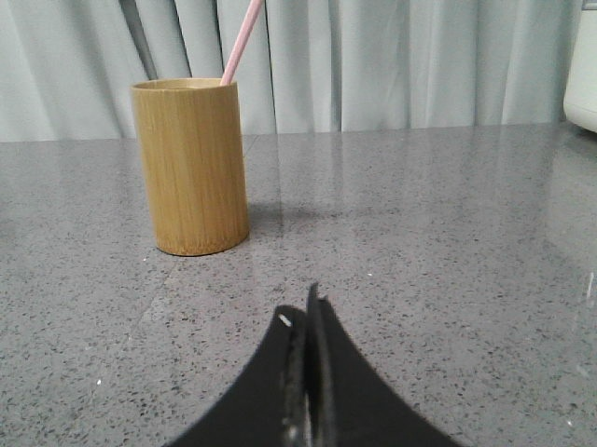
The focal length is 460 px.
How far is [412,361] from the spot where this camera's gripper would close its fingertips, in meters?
0.148

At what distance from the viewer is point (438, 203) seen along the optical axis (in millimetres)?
448

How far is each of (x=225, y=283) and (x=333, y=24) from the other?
20.32 inches

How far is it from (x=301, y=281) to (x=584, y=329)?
17.2cm

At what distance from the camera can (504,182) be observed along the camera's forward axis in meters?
0.491

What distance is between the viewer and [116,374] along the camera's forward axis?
0.811ft

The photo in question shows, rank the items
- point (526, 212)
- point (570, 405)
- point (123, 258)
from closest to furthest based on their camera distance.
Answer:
point (570, 405) → point (123, 258) → point (526, 212)

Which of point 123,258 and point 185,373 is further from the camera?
point 123,258

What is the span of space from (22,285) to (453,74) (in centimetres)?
63.0

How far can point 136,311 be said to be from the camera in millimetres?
302

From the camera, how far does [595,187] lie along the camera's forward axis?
466 millimetres

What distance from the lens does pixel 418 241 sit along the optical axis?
37.3cm

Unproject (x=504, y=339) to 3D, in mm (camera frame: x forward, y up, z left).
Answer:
(257, -70, -116)

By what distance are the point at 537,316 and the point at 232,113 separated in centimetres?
24.3

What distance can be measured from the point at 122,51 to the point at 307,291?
1.889 feet

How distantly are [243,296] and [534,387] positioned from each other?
0.176 metres

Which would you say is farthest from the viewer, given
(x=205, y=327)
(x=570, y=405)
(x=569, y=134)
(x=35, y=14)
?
(x=35, y=14)

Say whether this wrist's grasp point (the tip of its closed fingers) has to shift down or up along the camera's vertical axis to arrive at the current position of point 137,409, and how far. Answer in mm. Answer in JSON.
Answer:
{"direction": "down", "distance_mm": 63}

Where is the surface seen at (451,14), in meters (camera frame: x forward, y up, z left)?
(0.669, 0.287, -0.224)

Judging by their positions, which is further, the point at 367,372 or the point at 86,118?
the point at 86,118

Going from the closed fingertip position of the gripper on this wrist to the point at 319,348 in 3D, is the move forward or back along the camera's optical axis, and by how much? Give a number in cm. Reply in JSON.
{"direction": "back", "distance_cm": 2.7}

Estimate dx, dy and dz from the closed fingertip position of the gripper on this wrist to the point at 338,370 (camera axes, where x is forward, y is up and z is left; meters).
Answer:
(-0.035, 0.004, -0.005)

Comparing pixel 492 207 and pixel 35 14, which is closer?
pixel 492 207

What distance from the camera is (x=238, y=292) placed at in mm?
316

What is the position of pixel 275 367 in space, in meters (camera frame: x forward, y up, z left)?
(0.083, -0.028, 0.004)

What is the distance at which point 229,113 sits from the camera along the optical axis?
1.110ft

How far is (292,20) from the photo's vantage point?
699 mm
